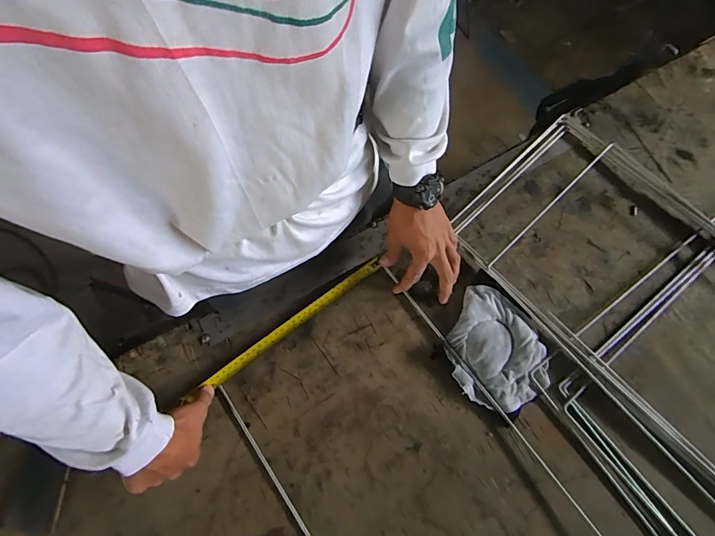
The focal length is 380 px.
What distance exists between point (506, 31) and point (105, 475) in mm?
1959

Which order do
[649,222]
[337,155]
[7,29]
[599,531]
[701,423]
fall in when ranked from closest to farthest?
[7,29] → [337,155] → [599,531] → [701,423] → [649,222]

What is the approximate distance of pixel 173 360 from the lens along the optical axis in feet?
1.823

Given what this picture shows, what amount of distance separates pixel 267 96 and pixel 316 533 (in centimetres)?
52.7

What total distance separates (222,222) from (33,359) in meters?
0.186

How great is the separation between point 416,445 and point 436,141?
400 millimetres

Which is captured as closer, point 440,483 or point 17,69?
point 17,69

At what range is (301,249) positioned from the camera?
0.436 metres

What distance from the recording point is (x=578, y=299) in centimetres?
59.3

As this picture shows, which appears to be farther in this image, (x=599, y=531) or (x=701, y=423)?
(x=701, y=423)

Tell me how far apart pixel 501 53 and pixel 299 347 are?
1636 millimetres

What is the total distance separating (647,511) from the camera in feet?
1.691

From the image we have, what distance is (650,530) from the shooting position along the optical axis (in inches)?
20.12

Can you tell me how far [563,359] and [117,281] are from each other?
84.9cm

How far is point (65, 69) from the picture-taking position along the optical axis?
15.5 cm

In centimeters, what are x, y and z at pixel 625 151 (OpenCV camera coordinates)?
(44.5, -19.5, 64.0)

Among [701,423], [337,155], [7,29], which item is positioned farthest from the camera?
[701,423]

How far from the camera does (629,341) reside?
1.893ft

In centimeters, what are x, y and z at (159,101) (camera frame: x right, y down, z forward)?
(-9.3, -7.9, 18.1)

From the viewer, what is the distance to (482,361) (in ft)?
1.787

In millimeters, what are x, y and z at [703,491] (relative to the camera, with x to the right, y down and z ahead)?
(468, 302, 521)

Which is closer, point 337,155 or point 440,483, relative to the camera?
point 337,155

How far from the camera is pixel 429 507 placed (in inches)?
20.23
